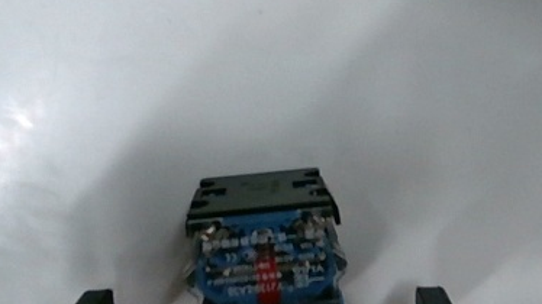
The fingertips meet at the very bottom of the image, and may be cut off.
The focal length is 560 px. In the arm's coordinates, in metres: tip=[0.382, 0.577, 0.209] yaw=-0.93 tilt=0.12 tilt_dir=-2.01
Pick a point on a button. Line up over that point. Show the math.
Button: pixel (265, 291)
Spot straight below the gripper: (265, 301)
Error right in the image ≈ 0.001 m
Error up in the image ≈ 0.016 m
Image right, in the arm's axes = (cos(yaw), sin(yaw)) = (cos(-0.93), sin(-0.93)) = (0.598, -0.802)
Image up, in the arm's axes = (-sin(yaw), cos(yaw)) = (0.802, 0.598)
Move = error right · image right + error up · image up = 0.001 · (0.598, -0.802) + 0.016 · (0.802, 0.598) = (0.013, 0.009) m
Goal = tip + move = (0.382, 0.577) + (0.013, 0.009) = (0.395, 0.586) m
Length of the move = √(0.013² + 0.009²) = 0.016 m
Lined up before moving (within 0.02 m)? 0.016 < 0.02, so yes
